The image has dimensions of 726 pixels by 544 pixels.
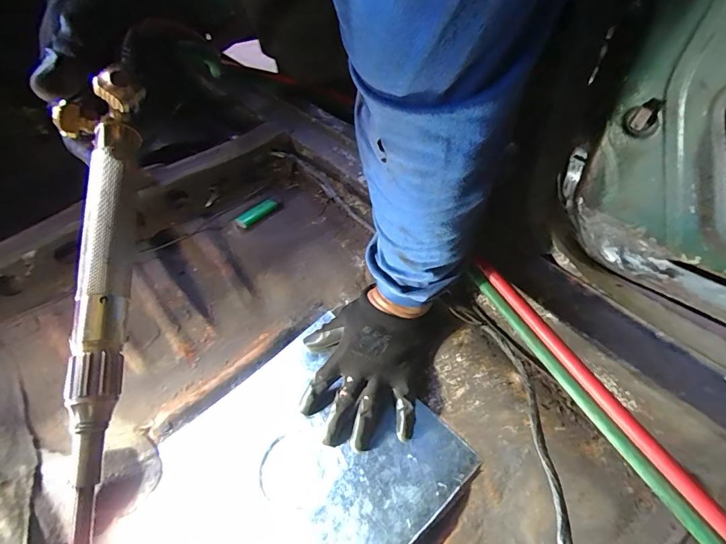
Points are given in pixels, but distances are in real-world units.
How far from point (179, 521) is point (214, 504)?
6.3cm

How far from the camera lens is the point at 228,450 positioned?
27.27 inches

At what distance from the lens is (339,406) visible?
46.5cm

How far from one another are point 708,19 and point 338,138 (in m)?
0.468

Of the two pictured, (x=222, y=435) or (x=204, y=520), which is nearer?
(x=204, y=520)

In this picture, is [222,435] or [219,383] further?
[222,435]

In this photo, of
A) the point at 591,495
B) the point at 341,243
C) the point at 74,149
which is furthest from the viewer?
the point at 341,243

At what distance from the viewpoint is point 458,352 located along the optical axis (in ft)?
1.590

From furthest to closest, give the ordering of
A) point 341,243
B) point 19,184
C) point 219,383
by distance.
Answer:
point 19,184
point 341,243
point 219,383

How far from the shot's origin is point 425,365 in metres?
0.504

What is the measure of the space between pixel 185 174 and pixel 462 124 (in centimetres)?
53.8

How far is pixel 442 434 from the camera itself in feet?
1.494

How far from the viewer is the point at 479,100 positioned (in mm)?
215

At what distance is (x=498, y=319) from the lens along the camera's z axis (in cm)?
47.9

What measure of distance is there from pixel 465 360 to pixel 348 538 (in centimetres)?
22.1

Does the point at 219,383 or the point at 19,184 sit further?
the point at 19,184

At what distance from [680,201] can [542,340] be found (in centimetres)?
15.2

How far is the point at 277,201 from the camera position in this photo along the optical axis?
2.160 feet

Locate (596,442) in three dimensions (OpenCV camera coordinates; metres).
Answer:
(0.230, 0.168, 0.403)

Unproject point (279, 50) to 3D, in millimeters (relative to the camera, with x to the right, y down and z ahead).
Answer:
(-137, -364, 674)

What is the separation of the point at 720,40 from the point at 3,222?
1.076 m

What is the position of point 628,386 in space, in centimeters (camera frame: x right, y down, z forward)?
(24.4, 10.5, 37.7)

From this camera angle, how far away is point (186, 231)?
0.607 m
